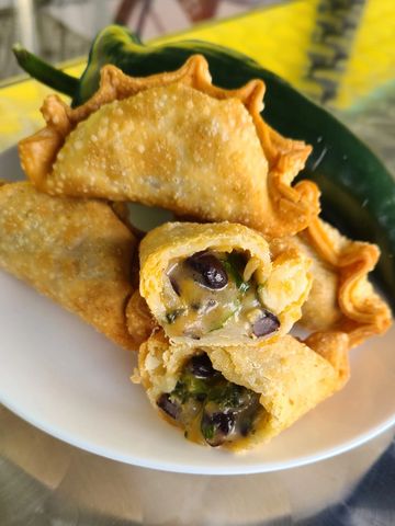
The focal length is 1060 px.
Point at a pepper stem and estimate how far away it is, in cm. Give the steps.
Pixel: (45, 71)
Edges: (12, 49), (75, 91)
Size in the image = sqrt((75 - 12)^2 + (91 - 49)^2) = 76 px
Real size: about 3.0 cm
Depth = focal length * real size / size in the image = 1060 * 3.0 / 76 = 41.8 cm
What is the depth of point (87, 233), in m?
0.348
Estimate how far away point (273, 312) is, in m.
0.321
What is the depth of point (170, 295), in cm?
31.8
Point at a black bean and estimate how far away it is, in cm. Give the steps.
Pixel: (207, 270)
Edges: (191, 255), (224, 286)
Size in the image = sqrt((224 - 191)^2 + (286 - 255)^2) = 45 px
Real size: about 1.3 cm
Depth = focal length * real size / size in the image = 1060 * 1.3 / 45 = 30.6 cm
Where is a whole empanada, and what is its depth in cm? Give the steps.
Pixel: (175, 151)
Edges: (23, 140), (317, 189)
Size in the image = sqrt((317 - 23)^2 + (189 - 140)^2) = 298 px
Real size: about 9.5 cm
Depth = focal length * real size / size in the image = 1060 * 9.5 / 298 = 33.8 cm
